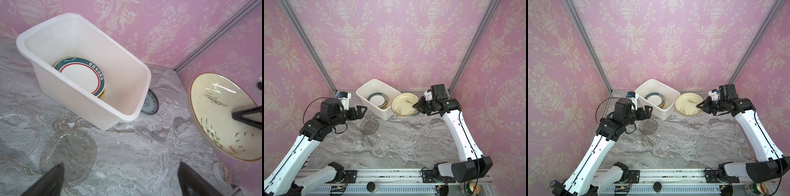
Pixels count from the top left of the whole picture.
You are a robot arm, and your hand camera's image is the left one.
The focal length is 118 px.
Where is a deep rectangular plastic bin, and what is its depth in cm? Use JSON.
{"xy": [73, 97], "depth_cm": 33.0}
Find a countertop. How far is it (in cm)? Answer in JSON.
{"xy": [136, 144], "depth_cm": 46.7}
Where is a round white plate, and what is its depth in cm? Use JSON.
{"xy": [80, 75], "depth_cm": 44.0}
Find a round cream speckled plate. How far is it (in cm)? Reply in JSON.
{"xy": [217, 112], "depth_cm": 26.5}
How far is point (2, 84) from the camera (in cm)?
36.5
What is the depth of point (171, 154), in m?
0.521
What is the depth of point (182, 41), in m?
0.683
